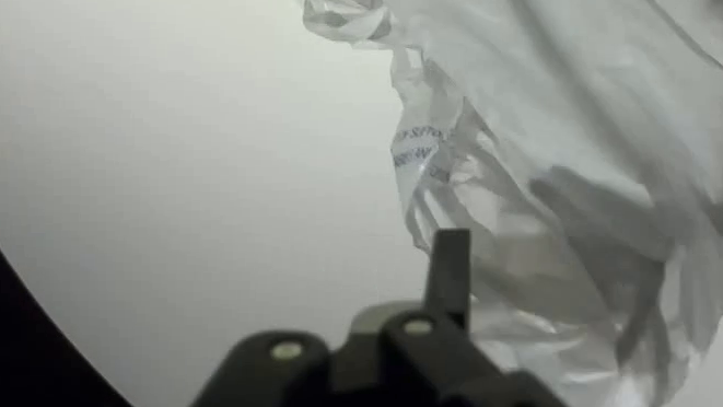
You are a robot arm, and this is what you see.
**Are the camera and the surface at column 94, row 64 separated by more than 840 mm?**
no

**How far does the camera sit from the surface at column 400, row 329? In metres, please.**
0.122

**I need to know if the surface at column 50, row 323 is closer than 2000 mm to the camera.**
yes

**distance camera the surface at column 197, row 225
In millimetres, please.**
717

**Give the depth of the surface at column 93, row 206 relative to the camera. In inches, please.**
29.5

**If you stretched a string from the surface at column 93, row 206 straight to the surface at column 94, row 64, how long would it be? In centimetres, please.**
15.0

